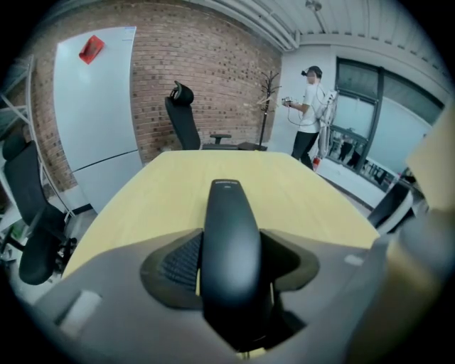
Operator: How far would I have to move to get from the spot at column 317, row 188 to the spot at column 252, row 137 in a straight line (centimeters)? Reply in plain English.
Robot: The spot at column 252, row 137 lies at a distance from the spot at column 317, row 188 of about 202.4 cm.
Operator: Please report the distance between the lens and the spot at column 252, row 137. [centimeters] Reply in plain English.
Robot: The camera sees the spot at column 252, row 137 at a depth of 206.7 cm.
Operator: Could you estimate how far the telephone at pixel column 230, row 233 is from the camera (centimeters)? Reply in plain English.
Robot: By my estimate, the telephone at pixel column 230, row 233 is 8.5 cm from the camera.
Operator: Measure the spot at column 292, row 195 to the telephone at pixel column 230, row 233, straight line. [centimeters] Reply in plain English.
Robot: The estimated distance from the telephone at pixel column 230, row 233 to the spot at column 292, row 195 is 20.2 cm.
